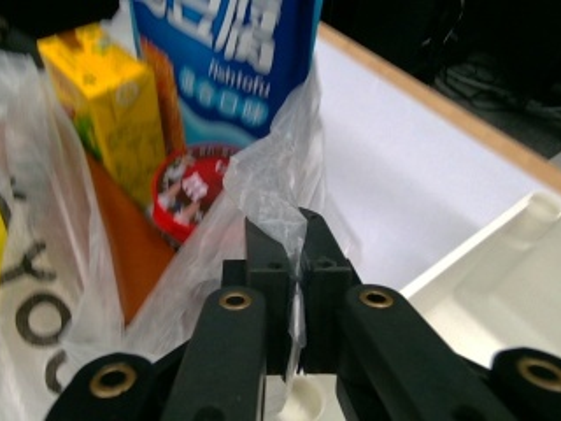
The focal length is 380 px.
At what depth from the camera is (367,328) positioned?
0.06 m

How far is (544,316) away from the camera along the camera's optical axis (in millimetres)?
247

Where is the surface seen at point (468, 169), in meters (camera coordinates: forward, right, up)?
(0.358, 0.169, 0.037)

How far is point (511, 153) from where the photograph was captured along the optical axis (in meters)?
0.40

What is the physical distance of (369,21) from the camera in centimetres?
155.9

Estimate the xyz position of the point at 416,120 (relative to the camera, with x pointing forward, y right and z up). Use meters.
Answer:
(0.393, 0.135, 0.090)

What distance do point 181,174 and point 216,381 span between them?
0.534 ft

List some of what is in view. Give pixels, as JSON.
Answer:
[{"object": "bag film", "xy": [272, 188]}]

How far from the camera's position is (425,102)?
0.44m

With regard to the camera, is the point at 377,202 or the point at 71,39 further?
the point at 377,202

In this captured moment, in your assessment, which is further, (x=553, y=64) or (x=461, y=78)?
(x=461, y=78)

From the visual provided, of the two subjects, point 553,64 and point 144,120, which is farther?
point 553,64

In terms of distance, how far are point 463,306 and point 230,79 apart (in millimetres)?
209

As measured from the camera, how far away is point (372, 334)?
61 millimetres

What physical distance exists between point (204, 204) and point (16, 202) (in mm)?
115

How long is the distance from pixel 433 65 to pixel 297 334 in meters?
1.82

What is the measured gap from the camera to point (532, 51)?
153.3 centimetres

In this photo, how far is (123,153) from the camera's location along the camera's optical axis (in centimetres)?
23.0
